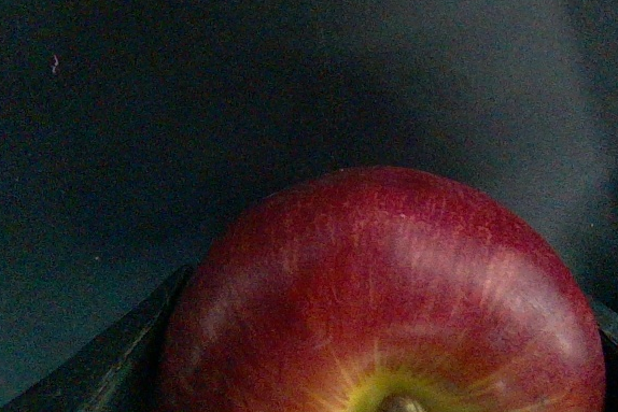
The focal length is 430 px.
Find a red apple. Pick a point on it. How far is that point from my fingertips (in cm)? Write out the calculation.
Where the fingertips would meet: pixel (364, 282), depth ~ 10.0 cm
Red apple: pixel (384, 267), depth ~ 6.3 cm
Ahead = object depth - fingertip depth = 6.3 - 10.0 = -3.7 cm
Right of the fingertips ~ 0.0 cm
Down from the fingertips ~ -1.1 cm
Total distance = sqrt(ahead**2 + right**2 + down**2) = sqrt((-3.7)**2 + 0.0**2 + (-1.1)**2) = 3.9 cm
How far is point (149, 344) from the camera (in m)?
0.074
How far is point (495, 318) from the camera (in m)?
0.063
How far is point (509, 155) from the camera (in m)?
0.121
